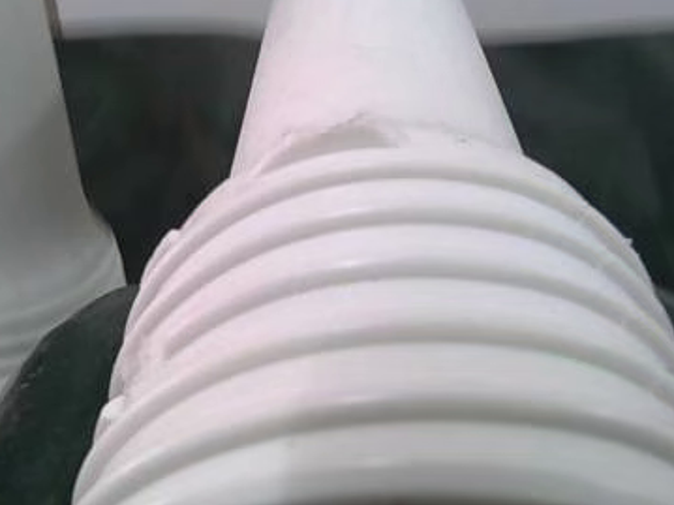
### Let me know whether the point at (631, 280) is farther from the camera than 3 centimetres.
Yep.

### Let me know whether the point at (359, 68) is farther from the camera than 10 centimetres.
Nope.

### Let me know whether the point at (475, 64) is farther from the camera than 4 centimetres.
Yep.

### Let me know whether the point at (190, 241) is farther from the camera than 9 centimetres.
Nope.

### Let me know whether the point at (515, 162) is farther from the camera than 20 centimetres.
Nope.

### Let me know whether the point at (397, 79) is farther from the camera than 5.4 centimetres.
Yep.

